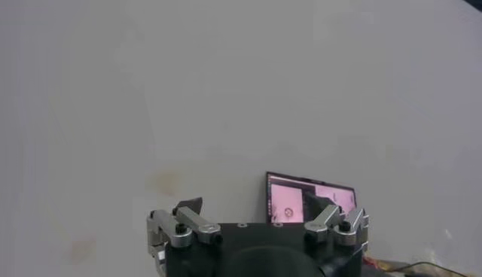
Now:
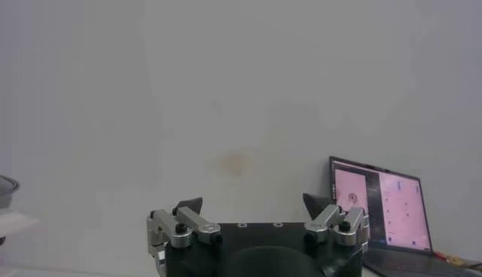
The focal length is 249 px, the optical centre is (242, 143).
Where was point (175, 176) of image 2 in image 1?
[99, 199]
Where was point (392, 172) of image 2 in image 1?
[328, 184]
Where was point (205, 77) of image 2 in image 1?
[135, 94]
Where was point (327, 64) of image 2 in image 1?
[264, 80]
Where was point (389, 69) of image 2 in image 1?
[325, 85]
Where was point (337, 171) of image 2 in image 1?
[273, 186]
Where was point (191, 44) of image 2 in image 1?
[119, 59]
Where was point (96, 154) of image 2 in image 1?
[1, 180]
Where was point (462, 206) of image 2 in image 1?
[392, 212]
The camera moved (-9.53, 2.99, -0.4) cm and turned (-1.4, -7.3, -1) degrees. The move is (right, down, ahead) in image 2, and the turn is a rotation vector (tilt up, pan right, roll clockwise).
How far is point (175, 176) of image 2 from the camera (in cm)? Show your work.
In image 1: (99, 199)
Lens distortion: small
Corrected for the turn = (99, 199) rotated by (1.4, 7.3, 1) degrees = (138, 187)
Disparity in x = 138 - 175 = -37 px
Pixels from centre = 138 - 242 = -104 px
Depth = (focal length * move right - pixels from centre * move ahead) / disparity = (249 * (-9.53) - (-104) * (-0.4)) / (-37) = (-2372.97 - 41.6) / (-37) = -2414.57 / (-37) = 65.3 cm
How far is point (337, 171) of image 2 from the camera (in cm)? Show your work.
In image 1: (273, 186)
Lens distortion: small
Corrected for the turn = (273, 186) rotated by (1.4, 7.3, 1) degrees = (305, 182)
Disparity in x = 305 - 337 = -32 px
Pixels from centre = 305 - 242 = 63 px
Depth = (focal length * move right - pixels from centre * move ahead) / disparity = (249 * (-9.53) - 63 * (-0.4)) / (-32) = (-2372.97 - (-25.2)) / (-32) = -2347.77 / (-32) = 73.4 cm
